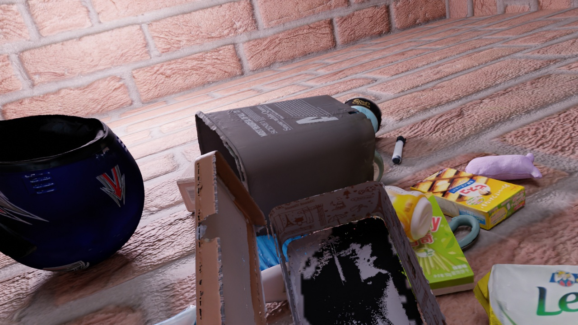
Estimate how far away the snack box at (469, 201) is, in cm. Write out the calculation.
Opposite edges: (414, 184), (517, 210)
Actual span ~ 16.1 cm
Apparent span = sqrt((517 - 414)**2 + (210 - 184)**2) = 106 px
Focal length ~ 410 px
Depth = focal length * actual span / apparent span = 410 * 16.1 / 106 = 62.3 cm
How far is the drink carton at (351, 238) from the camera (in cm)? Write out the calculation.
Opposite edges: (321, 250), (387, 234)
Actual span ~ 9.0 cm
Apparent span = sqrt((387 - 321)**2 + (250 - 234)**2) = 68 px
Depth = focal length * actual span / apparent span = 410 * 9.0 / 68 = 54.3 cm
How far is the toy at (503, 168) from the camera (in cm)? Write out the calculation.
Opposite edges: (465, 171), (536, 167)
Actual span ~ 11.8 cm
Apparent span = sqrt((536 - 465)**2 + (171 - 167)**2) = 71 px
Depth = focal length * actual span / apparent span = 410 * 11.8 / 71 = 68.1 cm
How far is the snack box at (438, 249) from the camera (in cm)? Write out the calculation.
Opposite edges: (412, 191), (458, 291)
Actual span ~ 14.2 cm
Apparent span = sqrt((458 - 412)**2 + (291 - 191)**2) = 110 px
Depth = focal length * actual span / apparent span = 410 * 14.2 / 110 = 52.9 cm
